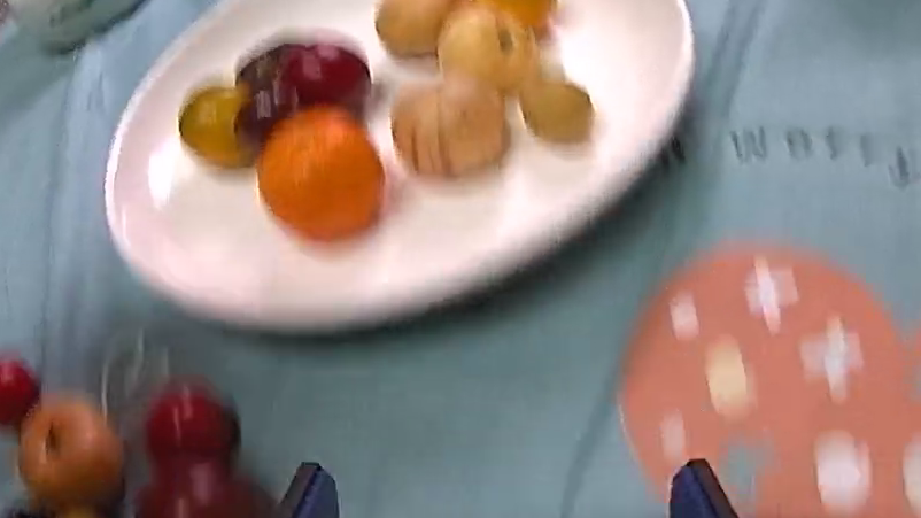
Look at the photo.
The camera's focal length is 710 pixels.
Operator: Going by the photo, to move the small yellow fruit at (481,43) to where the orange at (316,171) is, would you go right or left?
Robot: Left
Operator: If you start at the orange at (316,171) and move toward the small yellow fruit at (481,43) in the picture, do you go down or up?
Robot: Up
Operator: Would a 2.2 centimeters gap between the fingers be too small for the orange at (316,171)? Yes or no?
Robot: Yes
